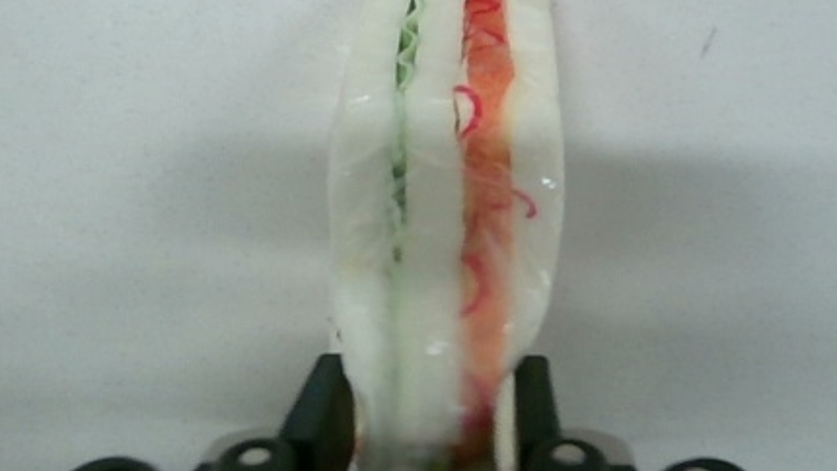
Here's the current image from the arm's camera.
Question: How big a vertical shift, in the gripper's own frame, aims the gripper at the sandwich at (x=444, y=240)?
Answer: Up 1.5 in

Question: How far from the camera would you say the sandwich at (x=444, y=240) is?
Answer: Roughly 5.9 in

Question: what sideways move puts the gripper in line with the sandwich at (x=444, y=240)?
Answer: Right 0.1 in

